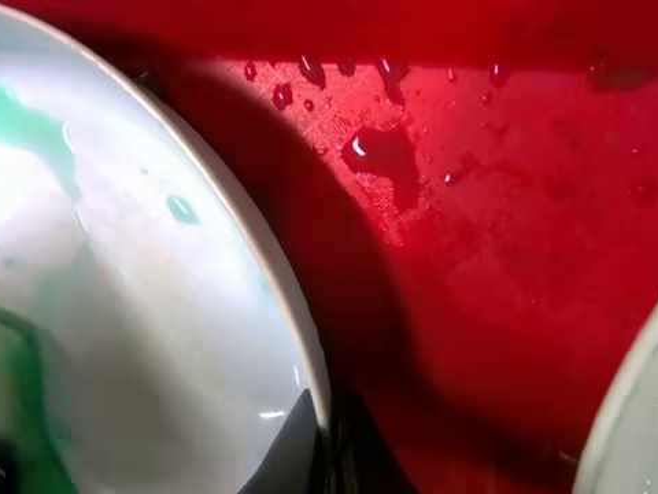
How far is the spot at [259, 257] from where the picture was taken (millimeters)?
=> 91
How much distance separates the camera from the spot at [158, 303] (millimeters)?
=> 114
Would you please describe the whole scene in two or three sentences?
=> A white plate or shallow bowl with green smears on it fills the left side, resting over a shiny red surface dotted with drops of liquid. The pale edge of another rounded object shows at the lower right. Dark gripper tips are visible at the bottom, by the rim of the dish on the left.
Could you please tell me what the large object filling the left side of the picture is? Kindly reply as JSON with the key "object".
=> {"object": "white plate or shallow bowl"}
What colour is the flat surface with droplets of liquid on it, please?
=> Red
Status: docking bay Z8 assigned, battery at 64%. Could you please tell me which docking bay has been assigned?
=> Bay Z8
